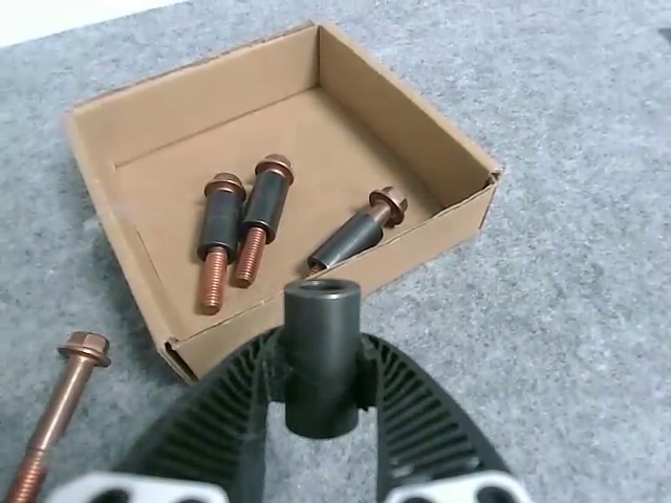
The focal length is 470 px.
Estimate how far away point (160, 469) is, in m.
0.079
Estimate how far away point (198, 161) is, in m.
0.265
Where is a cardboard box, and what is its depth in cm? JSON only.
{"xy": [301, 94], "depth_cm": 29.9}
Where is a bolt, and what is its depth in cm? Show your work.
Location: (264, 209)
Opposite edges: (244, 216), (276, 225)
Span in pixels = sqrt((276 - 244)^2 + (225 - 216)^2) = 33 px
True span ≈ 1.5 cm
Depth = focal length * true span / span in pixels = 470 * 1.5 / 33 = 21.4 cm
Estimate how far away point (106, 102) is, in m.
0.241
